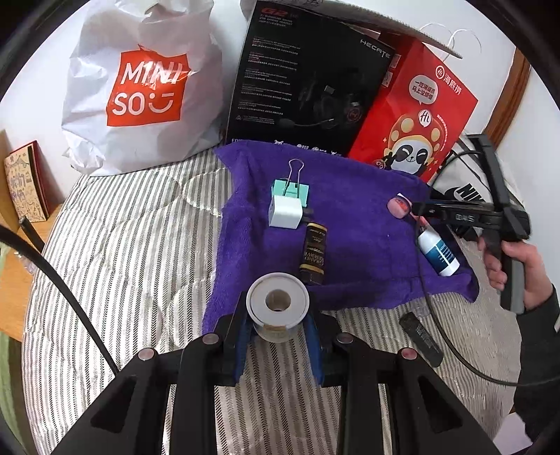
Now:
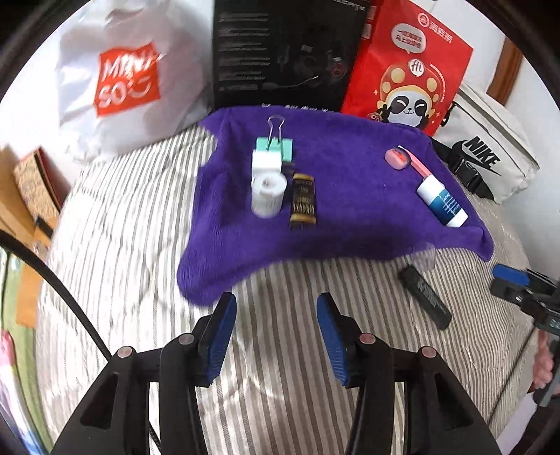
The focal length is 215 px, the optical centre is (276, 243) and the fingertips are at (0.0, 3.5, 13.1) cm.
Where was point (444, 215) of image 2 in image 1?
[439, 264]
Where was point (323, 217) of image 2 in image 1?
[332, 267]
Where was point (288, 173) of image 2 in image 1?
[304, 221]
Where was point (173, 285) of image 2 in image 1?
[191, 333]
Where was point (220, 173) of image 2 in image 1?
[246, 216]
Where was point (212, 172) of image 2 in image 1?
[238, 214]
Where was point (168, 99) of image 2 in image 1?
[187, 121]
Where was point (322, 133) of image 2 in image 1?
[334, 179]
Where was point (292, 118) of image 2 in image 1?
[308, 161]
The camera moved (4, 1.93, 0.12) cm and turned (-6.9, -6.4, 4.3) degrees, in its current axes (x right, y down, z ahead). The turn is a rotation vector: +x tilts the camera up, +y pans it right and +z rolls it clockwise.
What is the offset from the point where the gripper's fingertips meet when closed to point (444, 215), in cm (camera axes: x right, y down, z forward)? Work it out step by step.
In image 1: (439, 264)
Lens distortion: too large to triangulate
Depth ≈ 20.8 cm
Right of the camera ≈ 21.1 cm
Down from the camera ≈ -3.5 cm
From the fingertips = (right, down, depth) - fingertips = (21.1, -3.5, 20.8) - (0.0, 3.5, 13.1) = (21.1, -7.0, 7.7) cm
If I closed now, would that point be between the fingertips? no
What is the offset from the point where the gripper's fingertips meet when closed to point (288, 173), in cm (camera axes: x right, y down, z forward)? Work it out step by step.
In image 1: (304, 221)
Lens distortion: small
Corrected for the turn = (304, 221) rotated by (6.9, 6.4, -4.3) degrees = (327, 191)
Parallax in x = 327 - 288 = 39 px
Pixels from centre = 327 - 276 = 51 px
Depth = (focal length × move right - pixels from centre × move ahead) / parallax = (215 × 4 - 51 × 0.12) / 39 = (860 - 6.12) / 39 = 853.88 / 39 = 21.9 cm
Right of the camera ≈ 1.3 cm
Down from the camera ≈ -7.4 cm
From the fingertips = (right, down, depth) - fingertips = (1.3, -7.4, 21.9) - (0.0, 3.5, 13.1) = (1.3, -10.9, 8.8) cm
If I closed now, would that point be between the fingertips? no
